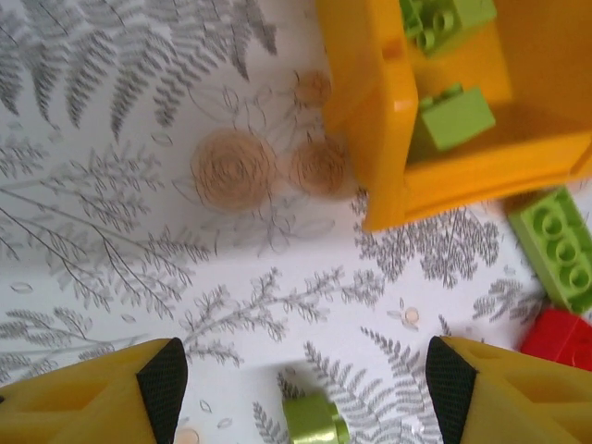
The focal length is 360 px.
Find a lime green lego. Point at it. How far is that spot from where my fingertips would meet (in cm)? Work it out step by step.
Where the fingertips would meet: at (306, 354), depth ≈ 9.4 cm
Lime green lego: at (313, 418), depth ≈ 15.7 cm
Ahead = object depth - fingertip depth = 15.7 - 9.4 = 6.3 cm
Right of the fingertips ≈ 0.4 cm
Down from the fingertips ≈ 5.1 cm
Total distance = √(ahead² + right² + down²) = √(6.3² + 0.4² + 5.1²) = 8.1 cm
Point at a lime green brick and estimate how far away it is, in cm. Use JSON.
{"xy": [450, 117], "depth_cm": 15.6}
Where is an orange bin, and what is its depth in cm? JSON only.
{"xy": [529, 59], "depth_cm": 18.3}
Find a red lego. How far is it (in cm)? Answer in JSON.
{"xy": [560, 337], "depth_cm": 17.9}
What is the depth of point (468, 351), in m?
0.079
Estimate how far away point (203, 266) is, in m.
0.171
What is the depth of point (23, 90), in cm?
16.1
